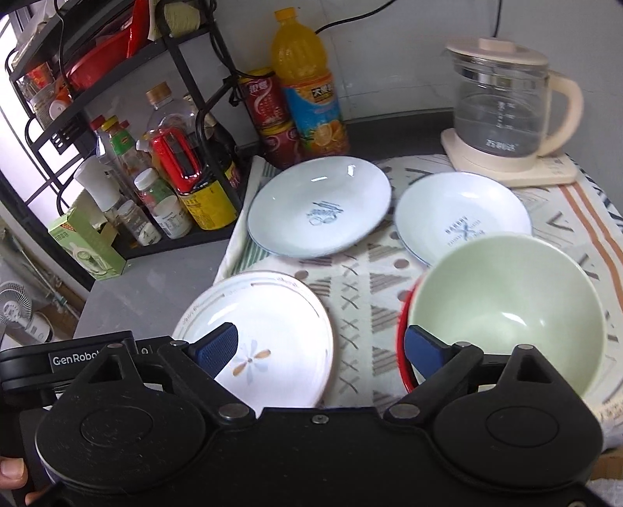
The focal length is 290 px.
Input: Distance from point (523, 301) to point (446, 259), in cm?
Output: Around 8.8 cm, point to point.
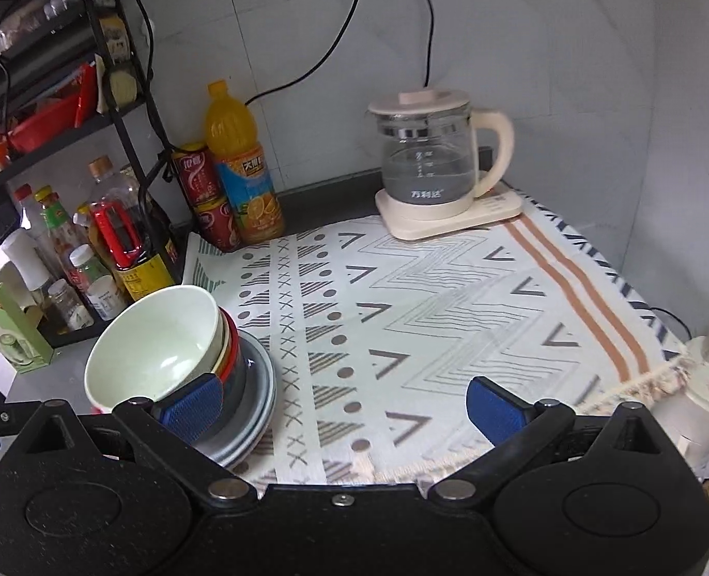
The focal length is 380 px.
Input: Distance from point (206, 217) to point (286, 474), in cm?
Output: Around 43.4 cm, point to point.
